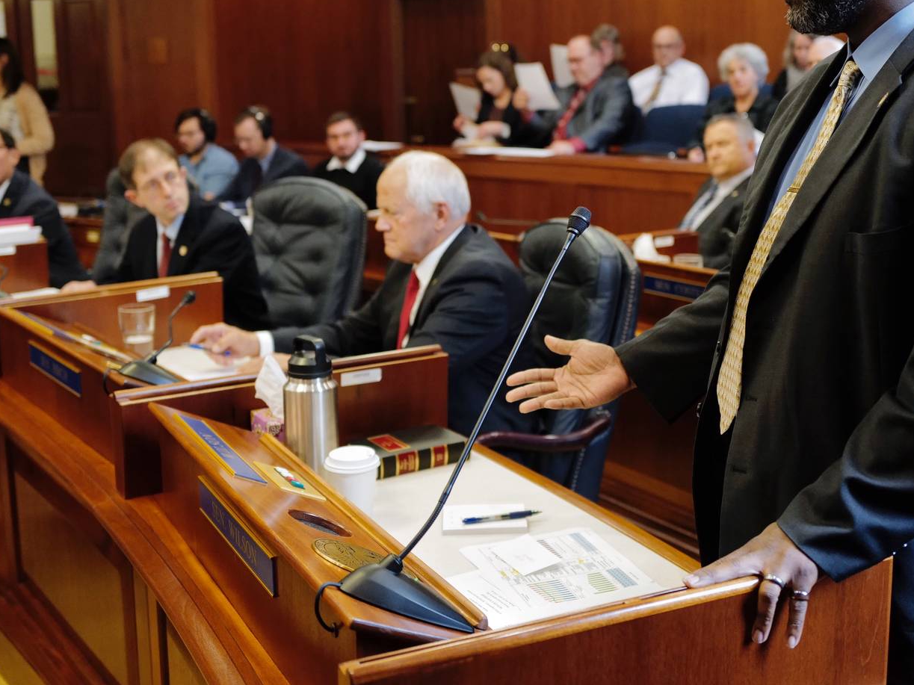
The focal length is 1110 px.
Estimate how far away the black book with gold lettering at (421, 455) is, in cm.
194.8
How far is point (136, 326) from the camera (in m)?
2.865
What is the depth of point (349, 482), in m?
1.669
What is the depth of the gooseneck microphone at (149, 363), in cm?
208.6
